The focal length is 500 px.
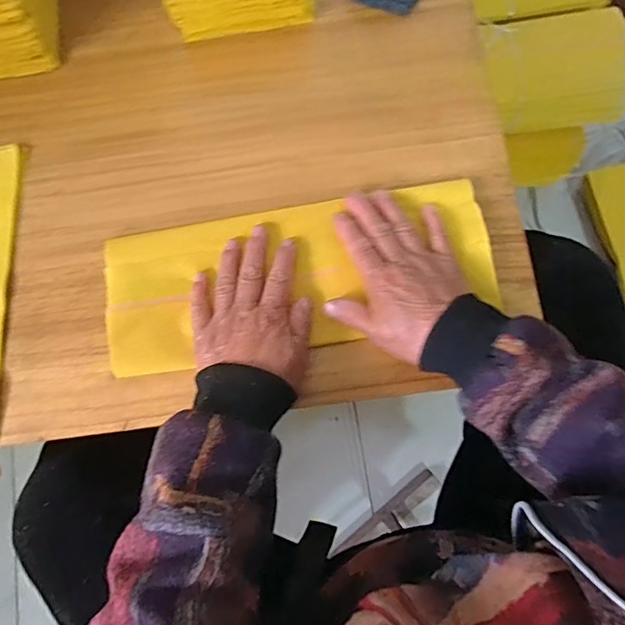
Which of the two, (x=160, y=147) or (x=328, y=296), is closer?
(x=328, y=296)

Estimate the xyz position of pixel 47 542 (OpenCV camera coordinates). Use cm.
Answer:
(-21.5, 18.7, 41.0)

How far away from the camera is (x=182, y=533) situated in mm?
296

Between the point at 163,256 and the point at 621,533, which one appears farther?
the point at 163,256

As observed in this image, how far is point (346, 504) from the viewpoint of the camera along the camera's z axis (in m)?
0.822

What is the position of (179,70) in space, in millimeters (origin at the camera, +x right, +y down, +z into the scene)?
(-127, -231, 474)

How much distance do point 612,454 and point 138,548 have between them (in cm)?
28.8

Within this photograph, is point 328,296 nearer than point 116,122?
Yes

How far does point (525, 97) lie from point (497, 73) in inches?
1.96

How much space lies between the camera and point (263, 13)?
0.452 m

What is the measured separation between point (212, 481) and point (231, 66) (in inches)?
14.83

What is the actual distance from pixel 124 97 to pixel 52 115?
69 millimetres

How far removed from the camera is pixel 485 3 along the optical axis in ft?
2.428

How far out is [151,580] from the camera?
0.284m

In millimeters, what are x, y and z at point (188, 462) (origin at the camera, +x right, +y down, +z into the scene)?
(-77, 93, 313)

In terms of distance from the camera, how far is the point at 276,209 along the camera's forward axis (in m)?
0.436

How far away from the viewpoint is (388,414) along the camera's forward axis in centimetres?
84.5

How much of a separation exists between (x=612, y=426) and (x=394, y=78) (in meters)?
0.344

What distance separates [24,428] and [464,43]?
51.0cm

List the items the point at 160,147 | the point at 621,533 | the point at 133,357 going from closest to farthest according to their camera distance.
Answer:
1. the point at 621,533
2. the point at 133,357
3. the point at 160,147

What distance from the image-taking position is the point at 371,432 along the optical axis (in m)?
0.849

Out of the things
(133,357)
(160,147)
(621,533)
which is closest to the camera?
(621,533)

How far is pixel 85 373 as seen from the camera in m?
0.423
